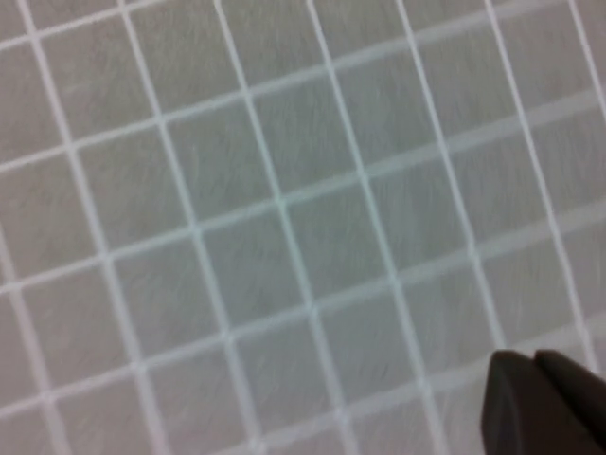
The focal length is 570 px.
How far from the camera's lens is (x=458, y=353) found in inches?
11.02

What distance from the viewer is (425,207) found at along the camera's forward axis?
0.278 metres

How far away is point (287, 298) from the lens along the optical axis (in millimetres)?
270

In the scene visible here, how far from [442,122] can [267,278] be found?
0.370ft

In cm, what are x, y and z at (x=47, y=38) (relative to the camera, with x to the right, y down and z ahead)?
(-11.3, -9.0, 25.8)

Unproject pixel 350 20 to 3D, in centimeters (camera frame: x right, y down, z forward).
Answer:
(2.4, -10.4, 27.4)

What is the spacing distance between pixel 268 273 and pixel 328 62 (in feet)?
0.340

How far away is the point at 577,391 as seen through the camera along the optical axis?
0.097 metres

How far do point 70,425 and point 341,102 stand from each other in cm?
19.3

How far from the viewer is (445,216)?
0.914 feet

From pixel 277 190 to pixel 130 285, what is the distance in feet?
0.264

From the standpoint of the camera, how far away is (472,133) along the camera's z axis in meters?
0.281

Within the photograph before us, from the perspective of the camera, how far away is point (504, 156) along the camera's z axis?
282 mm

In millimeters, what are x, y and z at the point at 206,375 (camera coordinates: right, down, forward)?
(-43, 63, 266)

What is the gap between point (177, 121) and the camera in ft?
0.868

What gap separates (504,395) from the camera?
0.102 meters

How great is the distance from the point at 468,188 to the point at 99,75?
7.08 inches

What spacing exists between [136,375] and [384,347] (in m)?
0.116
